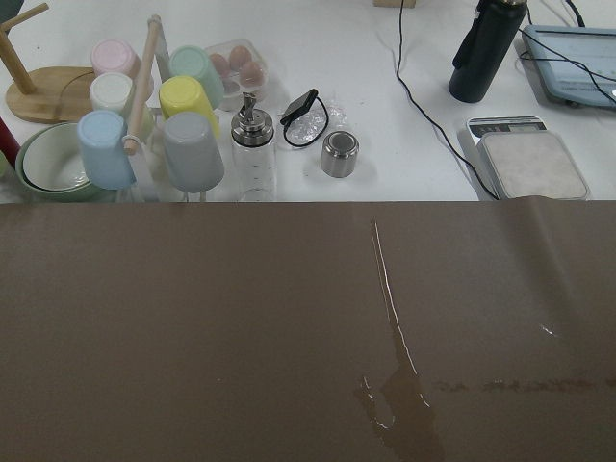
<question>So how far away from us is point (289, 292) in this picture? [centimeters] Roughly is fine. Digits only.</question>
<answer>50</answer>
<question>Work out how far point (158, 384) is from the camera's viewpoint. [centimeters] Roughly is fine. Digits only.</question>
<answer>44</answer>
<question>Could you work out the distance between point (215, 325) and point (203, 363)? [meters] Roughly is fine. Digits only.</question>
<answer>0.04</answer>
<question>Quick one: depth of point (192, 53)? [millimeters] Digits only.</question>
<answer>603</answer>
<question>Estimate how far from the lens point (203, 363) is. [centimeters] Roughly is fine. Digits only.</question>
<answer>45</answer>
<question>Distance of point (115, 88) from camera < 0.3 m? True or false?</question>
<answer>false</answer>
